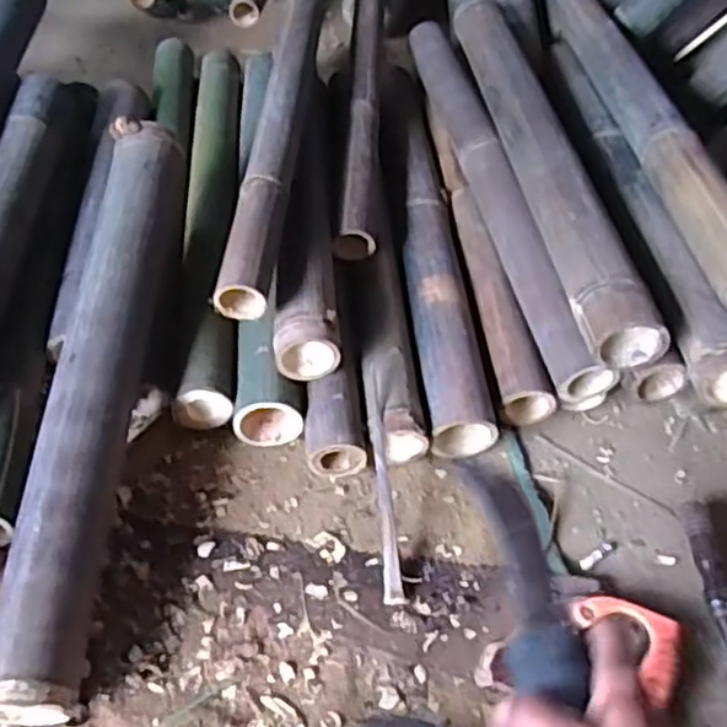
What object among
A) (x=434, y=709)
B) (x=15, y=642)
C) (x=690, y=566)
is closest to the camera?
(x=15, y=642)

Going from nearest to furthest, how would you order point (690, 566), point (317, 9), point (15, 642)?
point (15, 642) < point (690, 566) < point (317, 9)

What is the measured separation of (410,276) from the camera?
88.5 centimetres

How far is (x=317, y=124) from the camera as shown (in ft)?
3.147

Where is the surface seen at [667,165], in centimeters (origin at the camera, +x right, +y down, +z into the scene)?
(31.7, -20.8, 83.9)

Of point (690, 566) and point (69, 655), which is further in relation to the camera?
point (690, 566)

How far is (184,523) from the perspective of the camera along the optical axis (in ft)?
2.369

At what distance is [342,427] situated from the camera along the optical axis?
2.444 ft

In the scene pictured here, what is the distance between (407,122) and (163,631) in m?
0.709

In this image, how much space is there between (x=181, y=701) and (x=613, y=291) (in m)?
0.506

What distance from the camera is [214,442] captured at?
2.573ft

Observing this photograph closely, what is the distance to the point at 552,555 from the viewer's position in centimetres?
74.5

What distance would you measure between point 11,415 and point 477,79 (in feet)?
2.297

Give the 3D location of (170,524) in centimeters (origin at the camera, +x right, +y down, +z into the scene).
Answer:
(-17.8, 14.8, 72.1)

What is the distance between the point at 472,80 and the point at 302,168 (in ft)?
0.971

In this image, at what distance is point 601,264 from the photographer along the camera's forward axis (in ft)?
2.461

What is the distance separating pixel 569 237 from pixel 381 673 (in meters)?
0.442

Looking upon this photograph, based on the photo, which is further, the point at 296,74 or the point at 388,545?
the point at 296,74

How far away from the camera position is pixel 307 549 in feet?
2.382

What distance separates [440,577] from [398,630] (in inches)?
2.48

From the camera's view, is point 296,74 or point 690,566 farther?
point 296,74

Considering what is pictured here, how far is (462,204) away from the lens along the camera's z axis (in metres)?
0.972

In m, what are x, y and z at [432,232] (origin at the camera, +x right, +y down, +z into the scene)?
(0.080, -0.152, 0.913)
